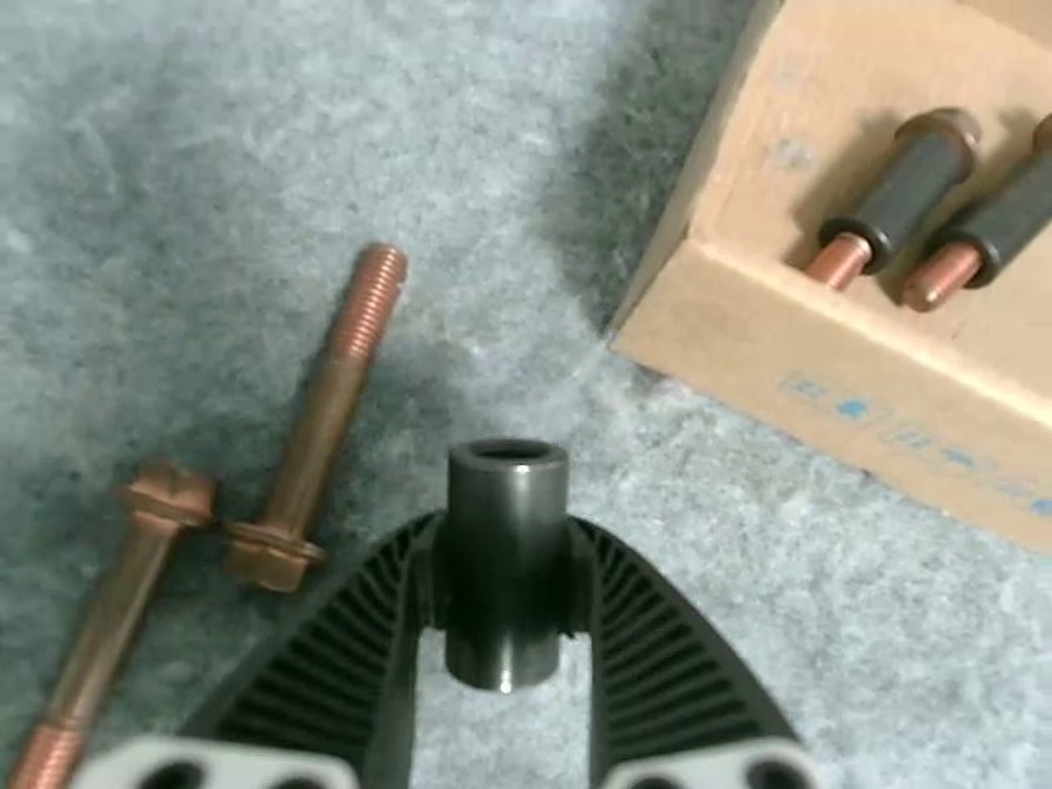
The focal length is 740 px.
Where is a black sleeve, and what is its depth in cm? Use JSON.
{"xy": [507, 576], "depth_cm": 11.0}
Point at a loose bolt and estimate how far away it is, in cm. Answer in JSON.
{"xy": [331, 413], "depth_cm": 14.5}
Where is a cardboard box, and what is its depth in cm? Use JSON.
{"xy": [822, 370], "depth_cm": 13.4}
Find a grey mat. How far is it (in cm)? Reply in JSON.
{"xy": [199, 148], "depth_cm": 16.3}
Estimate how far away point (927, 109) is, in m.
0.197
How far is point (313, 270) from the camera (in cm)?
15.9
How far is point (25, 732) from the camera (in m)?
0.129
